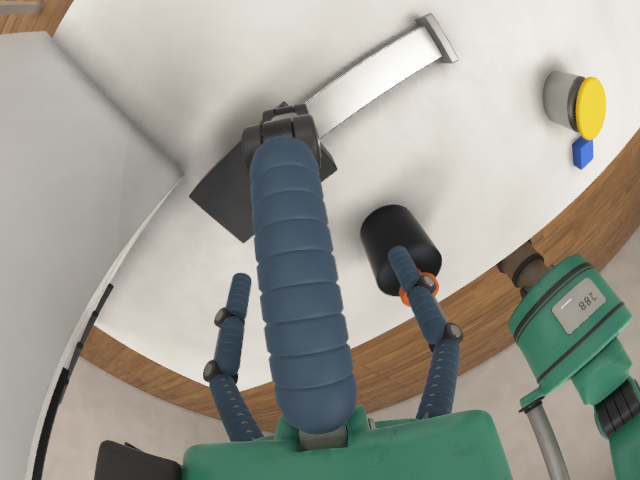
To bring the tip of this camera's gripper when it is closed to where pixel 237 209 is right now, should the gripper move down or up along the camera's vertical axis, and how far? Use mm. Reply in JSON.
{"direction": "up", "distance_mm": 22}

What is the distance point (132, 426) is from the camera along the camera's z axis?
208.2 cm

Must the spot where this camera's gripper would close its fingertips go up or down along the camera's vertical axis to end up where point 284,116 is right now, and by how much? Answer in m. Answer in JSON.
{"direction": "up", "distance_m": 0.035}

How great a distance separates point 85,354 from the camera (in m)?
2.00

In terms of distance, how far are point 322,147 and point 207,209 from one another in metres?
0.13

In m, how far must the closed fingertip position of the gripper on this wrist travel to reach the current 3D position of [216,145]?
0.19

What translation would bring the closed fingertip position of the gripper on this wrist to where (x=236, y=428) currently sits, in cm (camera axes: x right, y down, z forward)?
(-3.2, 9.3, -8.7)

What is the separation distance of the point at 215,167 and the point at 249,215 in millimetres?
60

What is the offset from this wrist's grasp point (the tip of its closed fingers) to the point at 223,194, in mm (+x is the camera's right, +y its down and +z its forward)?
(-88, -36, 60)

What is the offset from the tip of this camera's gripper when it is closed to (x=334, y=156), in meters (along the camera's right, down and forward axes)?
(0.024, -0.096, 0.132)

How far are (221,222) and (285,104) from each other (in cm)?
13.5

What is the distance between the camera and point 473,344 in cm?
235.4

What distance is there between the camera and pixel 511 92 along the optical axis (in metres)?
0.26

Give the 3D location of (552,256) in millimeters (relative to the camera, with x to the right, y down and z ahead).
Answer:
(2128, 151, 1656)

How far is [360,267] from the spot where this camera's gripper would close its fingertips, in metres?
0.26

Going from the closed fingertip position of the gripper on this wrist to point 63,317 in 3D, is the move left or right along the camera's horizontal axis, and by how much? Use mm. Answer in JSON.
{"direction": "left", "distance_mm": 154}

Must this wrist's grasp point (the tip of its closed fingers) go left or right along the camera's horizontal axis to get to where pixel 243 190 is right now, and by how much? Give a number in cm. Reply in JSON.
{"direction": "left", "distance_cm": 6.8}

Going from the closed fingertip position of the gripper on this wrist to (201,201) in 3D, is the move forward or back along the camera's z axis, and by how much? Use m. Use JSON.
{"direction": "forward", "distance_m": 0.061}

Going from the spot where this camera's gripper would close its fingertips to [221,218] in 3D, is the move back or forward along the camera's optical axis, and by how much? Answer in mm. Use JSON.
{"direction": "forward", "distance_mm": 75}

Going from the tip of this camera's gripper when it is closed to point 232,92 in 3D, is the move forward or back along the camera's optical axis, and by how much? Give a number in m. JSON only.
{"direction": "forward", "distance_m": 0.071}
